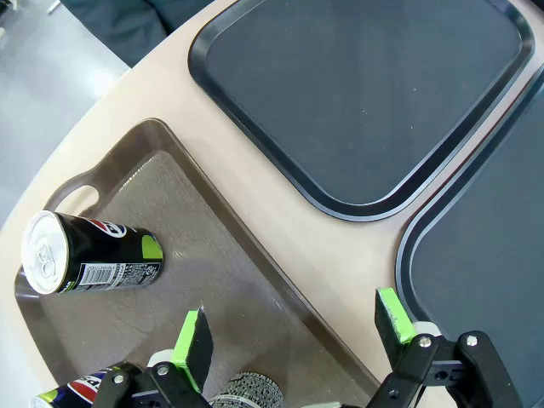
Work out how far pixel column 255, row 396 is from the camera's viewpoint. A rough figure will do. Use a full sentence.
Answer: The depth of pixel column 255, row 396 is 7 in.
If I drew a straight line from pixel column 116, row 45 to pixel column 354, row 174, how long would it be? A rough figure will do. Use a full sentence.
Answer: Between pixel column 116, row 45 and pixel column 354, row 174, the distance is 17 in.
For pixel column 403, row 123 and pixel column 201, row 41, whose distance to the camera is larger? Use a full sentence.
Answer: Looking at pixel column 403, row 123 and pixel column 201, row 41, the one further back is pixel column 201, row 41.
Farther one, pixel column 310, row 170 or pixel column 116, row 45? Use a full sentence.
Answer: As for pixel column 310, row 170 and pixel column 116, row 45, the farther away is pixel column 116, row 45.
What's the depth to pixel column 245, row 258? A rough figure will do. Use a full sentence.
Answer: Measured from the camera, pixel column 245, row 258 is 10 in away.
